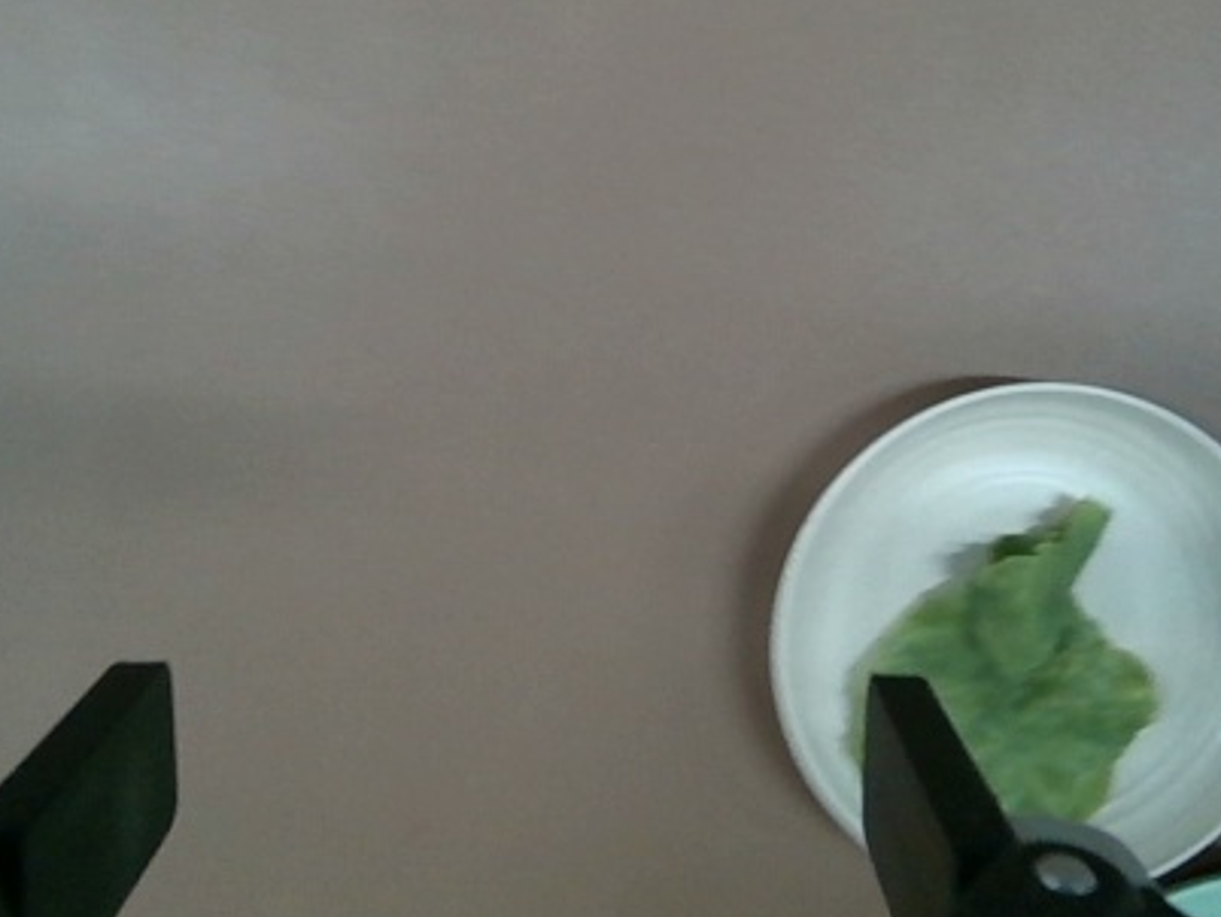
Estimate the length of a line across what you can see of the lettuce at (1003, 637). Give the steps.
Real size ≈ 9.7 cm
Edges: (911, 604), (1156, 694)
Apparent size = √((1156 - 911)² + (694 - 604)²) = 261 px
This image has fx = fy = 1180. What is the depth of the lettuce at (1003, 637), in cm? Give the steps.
Distance from the camera = focal length × real size / apparent size = 1180 × 9.7 / 261 = 43.9 cm
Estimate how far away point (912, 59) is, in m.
0.446
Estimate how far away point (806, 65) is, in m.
0.447
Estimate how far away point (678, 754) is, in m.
0.462
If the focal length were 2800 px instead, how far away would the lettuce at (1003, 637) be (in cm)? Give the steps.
Distance from the camera = focal length × real size / apparent size = 2800 × 9.7 / 261 = 104.1 cm
